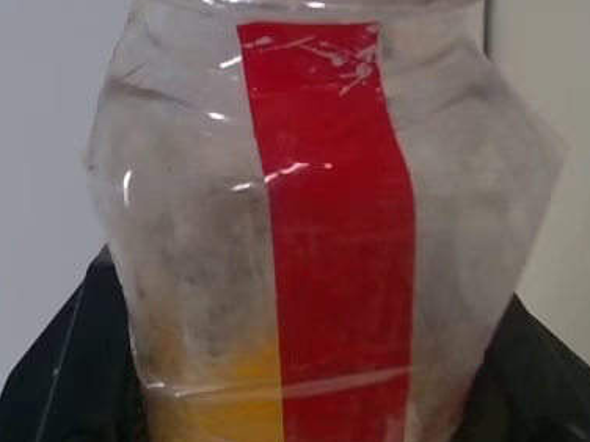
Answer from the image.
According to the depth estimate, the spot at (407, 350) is 6.4cm from the camera.
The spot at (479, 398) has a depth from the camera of 6.9cm.
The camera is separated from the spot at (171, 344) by 6.3cm.
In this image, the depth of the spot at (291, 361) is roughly 6.2cm.
